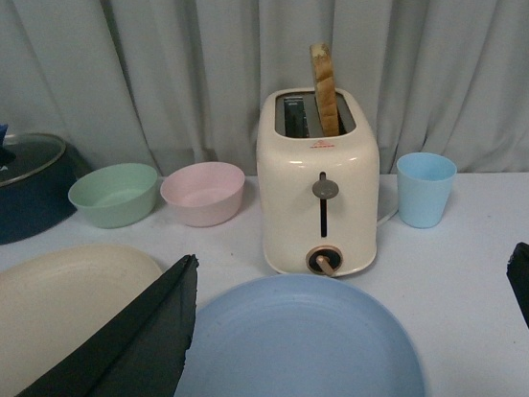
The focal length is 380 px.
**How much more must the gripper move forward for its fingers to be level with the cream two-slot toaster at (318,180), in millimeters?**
about 234mm

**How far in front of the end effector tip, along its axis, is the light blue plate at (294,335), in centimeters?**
about 17.0cm

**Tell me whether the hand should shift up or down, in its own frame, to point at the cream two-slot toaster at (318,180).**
down

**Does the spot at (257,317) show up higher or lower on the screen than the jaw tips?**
lower

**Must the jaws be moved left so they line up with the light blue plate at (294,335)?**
yes

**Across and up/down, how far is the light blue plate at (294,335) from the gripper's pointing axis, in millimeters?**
21mm to the left / 260mm down

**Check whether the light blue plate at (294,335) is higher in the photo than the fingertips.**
no

